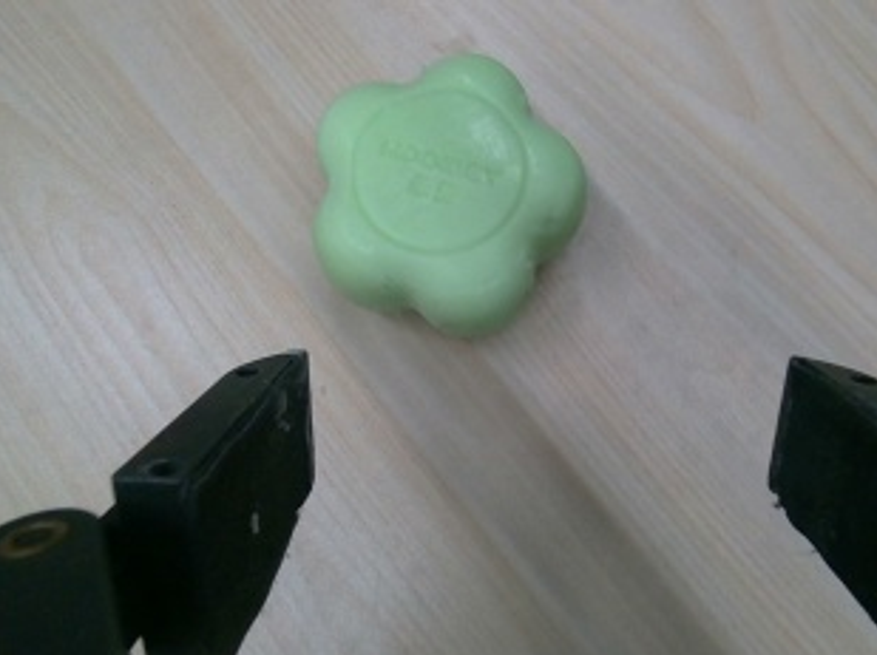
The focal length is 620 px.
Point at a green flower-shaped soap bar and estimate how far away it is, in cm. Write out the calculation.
Position in the image: (455, 199)
Edges: (446, 330), (454, 58)
Apparent span = √((454 - 446)² + (330 - 58)²) = 272 px
Real span ≈ 6.3 cm
Depth = focal length × real span / apparent span = 620 × 6.3 / 272 = 14.4 cm
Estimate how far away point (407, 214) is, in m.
0.132
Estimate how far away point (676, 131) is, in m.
0.171
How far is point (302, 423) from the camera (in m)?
0.088
